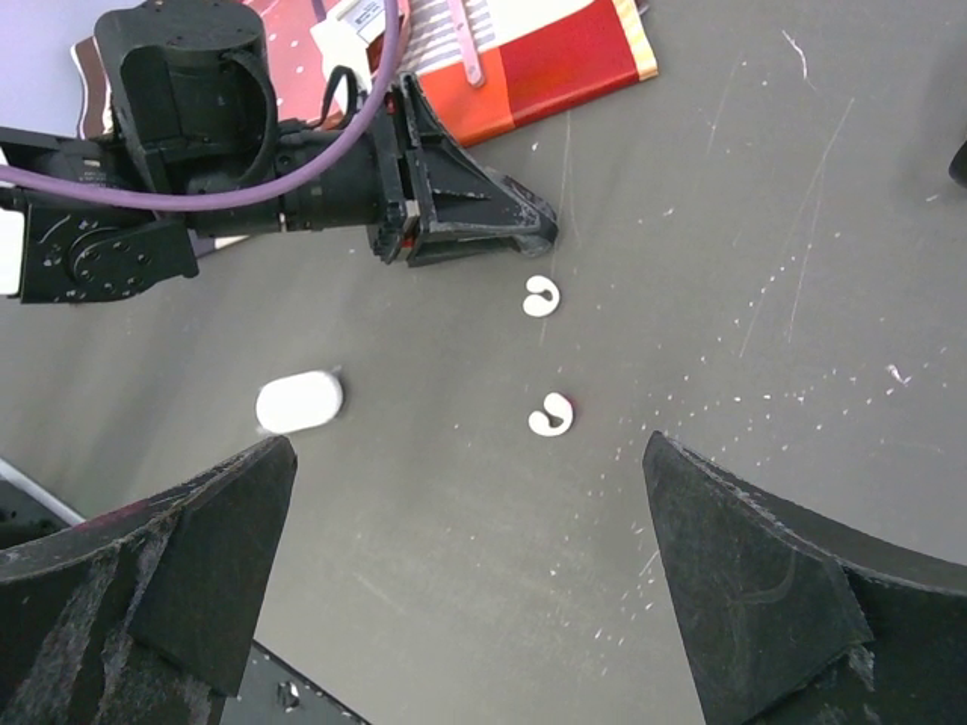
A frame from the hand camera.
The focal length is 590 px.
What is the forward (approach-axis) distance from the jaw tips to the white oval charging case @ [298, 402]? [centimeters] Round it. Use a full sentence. Measured along the approach axis, the fingertips are short of the white oval charging case @ [298, 402] by 17 centimeters.
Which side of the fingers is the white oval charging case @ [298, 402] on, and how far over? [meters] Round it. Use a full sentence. The lateral shift required before the jaws line up with the white oval charging case @ [298, 402] is 0.13 meters left.
